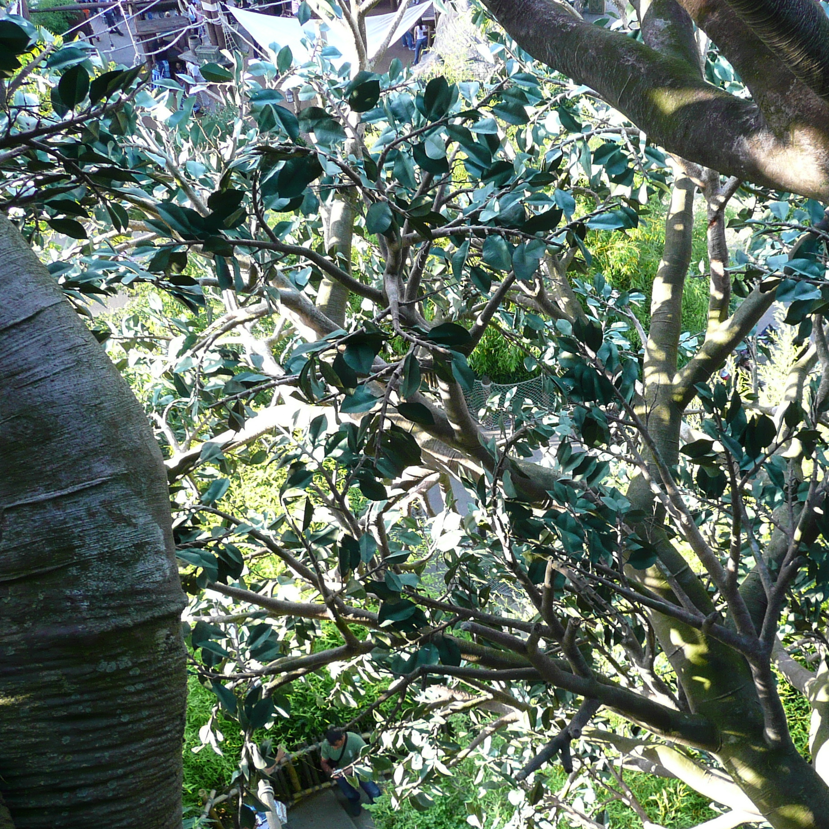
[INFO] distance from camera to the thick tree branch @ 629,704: 4.81m
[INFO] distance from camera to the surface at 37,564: 2.40m
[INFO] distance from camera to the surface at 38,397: 2.41m
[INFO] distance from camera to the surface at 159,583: 2.48m
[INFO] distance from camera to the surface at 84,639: 2.40m
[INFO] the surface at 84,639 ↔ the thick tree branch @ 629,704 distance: 2.93m
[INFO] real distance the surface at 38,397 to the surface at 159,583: 0.50m
